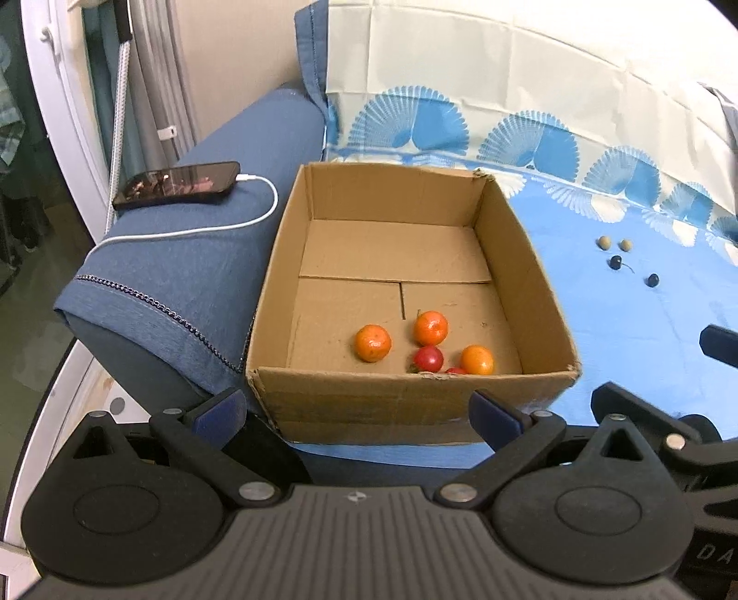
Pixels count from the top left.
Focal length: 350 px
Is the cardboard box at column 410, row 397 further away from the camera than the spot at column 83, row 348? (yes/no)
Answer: No.
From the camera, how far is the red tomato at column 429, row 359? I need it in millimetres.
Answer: 350 mm.
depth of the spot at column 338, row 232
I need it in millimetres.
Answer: 517 mm.
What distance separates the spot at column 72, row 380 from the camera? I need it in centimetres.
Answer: 77.3 cm.
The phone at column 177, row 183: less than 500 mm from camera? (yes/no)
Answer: Yes.
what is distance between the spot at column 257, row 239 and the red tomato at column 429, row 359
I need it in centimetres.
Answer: 23.5 cm.
